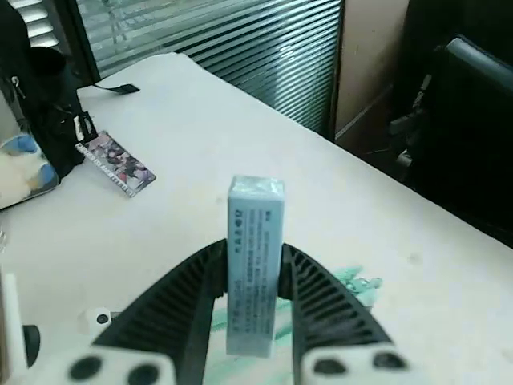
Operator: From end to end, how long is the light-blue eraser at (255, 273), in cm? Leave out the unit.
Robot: 7.1
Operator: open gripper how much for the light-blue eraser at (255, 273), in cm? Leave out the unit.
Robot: 1.8
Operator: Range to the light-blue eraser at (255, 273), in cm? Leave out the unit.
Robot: 12.8
